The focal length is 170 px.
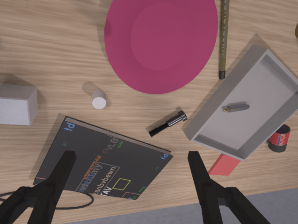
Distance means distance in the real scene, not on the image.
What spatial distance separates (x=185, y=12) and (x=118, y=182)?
0.998ft

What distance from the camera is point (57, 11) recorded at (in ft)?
0.594

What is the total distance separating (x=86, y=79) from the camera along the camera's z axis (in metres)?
0.227

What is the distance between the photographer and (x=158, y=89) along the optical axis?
0.815 feet

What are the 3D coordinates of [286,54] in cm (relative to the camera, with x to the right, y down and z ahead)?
(23.0, -9.6, 29.4)

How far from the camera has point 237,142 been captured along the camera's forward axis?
383 millimetres

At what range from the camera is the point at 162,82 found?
247mm

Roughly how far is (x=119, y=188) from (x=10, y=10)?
320mm

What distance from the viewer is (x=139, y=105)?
0.270m

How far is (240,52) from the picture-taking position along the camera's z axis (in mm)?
268

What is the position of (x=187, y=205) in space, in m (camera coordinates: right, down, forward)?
(0.413, 1.014, 1.886)

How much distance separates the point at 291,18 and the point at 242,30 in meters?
0.082

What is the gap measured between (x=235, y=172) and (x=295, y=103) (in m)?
0.216

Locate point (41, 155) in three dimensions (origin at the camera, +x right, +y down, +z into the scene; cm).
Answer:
(-17.3, 7.0, 27.1)

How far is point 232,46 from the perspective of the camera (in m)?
0.259

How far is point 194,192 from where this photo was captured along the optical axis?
457 mm

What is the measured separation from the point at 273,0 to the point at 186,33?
129mm
